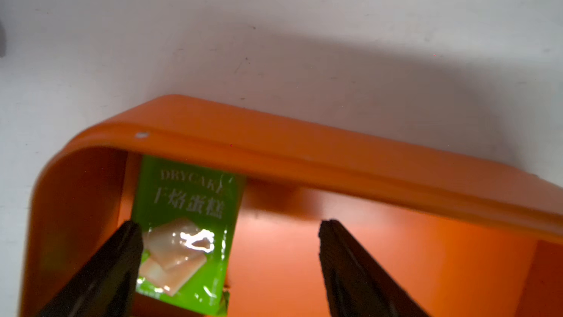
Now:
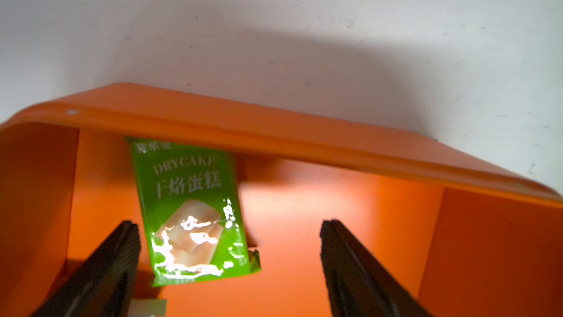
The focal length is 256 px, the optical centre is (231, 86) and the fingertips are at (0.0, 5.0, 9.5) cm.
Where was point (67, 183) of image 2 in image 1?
[116, 200]
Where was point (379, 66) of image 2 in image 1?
[461, 85]
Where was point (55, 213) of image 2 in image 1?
[103, 230]
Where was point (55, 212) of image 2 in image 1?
[103, 228]
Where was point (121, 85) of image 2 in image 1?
[172, 98]
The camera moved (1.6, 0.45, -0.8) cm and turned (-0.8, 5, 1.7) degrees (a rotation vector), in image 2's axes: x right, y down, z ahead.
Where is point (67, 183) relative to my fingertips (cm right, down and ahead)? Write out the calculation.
In image 1: (116, 200)
Lens distortion: small
With the camera's turn undone = (116, 200) rotated by (0.8, -5, -1.7) degrees = (92, 204)
Disparity in x = 92 - 67 = 25 px
Pixels from centre = 92 - 231 = -139 px
Depth = (focal length * move right - pixels from centre * move ahead) / disparity = (256 * 1.6 - (-139) * (-0.8)) / 25 = (409.6 - 111.2) / 25 = 298.4 / 25 = 11.9 cm
Right of the camera ~ -7.6 cm
Down from the camera ~ 4.3 cm
Offset = (right, down, depth) - fingertips = (-7.6, 4.3, 11.9) - (0.0, 5.0, 9.5) = (-7.6, -0.7, 2.4) cm
Between the fingers? no
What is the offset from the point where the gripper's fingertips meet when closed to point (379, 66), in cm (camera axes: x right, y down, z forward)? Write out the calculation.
In image 1: (461, 85)
Lens distortion: small
With the camera's turn undone = (461, 85) rotated by (0.8, -5, -1.7) degrees = (423, 76)
Disparity in x = 423 - 379 = 44 px
Pixels from centre = 423 - 231 = 192 px
Depth = (focal length * move right - pixels from centre * move ahead) / disparity = (256 * 1.6 - 192 * (-0.8)) / 44 = (409.6 - (-153.6)) / 44 = 563.2 / 44 = 12.8 cm
Right of the camera = (x - centre x) * depth / focal length = (379 - 231) * 12.8 / 256 = 7.4 cm
Down from the camera = (y - centre y) * depth / focal length = (66 - 86) * 12.8 / 256 = -1.0 cm
Offset = (right, down, depth) - fingertips = (7.4, -1.0, 12.8) - (0.0, 5.0, 9.5) = (7.4, -6.0, 3.3) cm
Between the fingers? no
